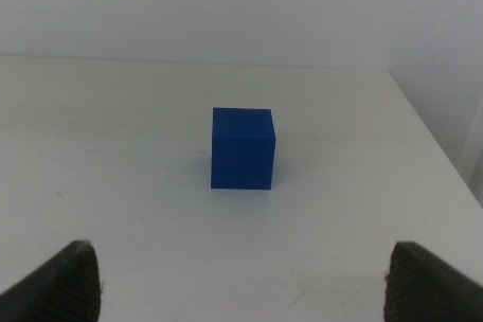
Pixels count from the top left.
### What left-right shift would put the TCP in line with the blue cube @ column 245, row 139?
right by 13 millimeters

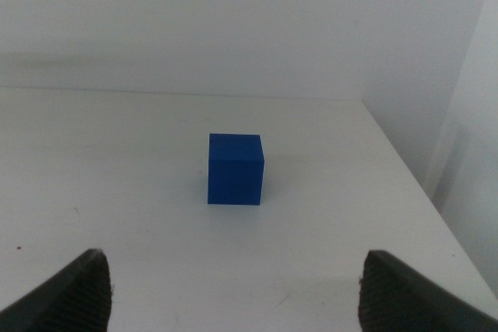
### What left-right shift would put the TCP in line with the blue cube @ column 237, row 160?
right by 13 millimeters

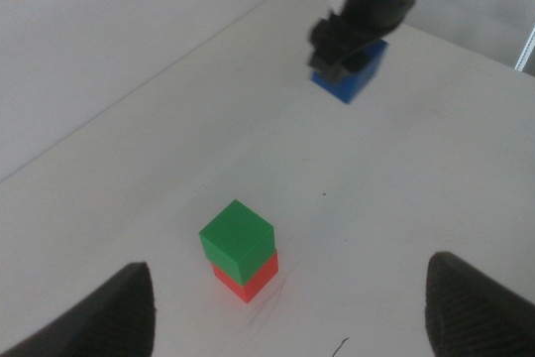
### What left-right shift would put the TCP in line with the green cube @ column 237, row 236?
left by 42 millimeters

